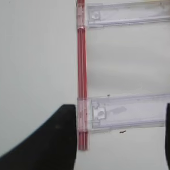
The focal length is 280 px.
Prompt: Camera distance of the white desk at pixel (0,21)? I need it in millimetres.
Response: 394

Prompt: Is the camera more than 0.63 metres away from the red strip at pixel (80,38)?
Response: no

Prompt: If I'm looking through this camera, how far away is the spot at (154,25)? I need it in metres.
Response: 0.359

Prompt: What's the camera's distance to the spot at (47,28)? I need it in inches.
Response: 14.9

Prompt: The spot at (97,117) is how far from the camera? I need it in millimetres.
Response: 327

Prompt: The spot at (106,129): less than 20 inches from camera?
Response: yes

